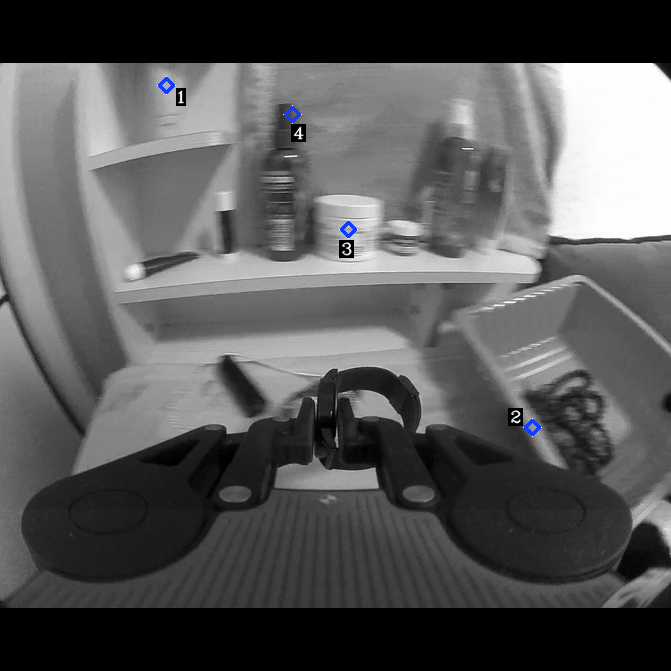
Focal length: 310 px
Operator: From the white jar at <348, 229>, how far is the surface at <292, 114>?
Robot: About 11.7 centimetres.
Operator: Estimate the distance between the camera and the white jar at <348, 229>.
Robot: About 27.1 centimetres.
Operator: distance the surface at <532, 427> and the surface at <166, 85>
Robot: I get 38.7 centimetres.
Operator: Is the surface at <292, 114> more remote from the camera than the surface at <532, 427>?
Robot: yes
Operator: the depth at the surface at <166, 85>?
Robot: The surface at <166, 85> sits about 17.6 centimetres away.
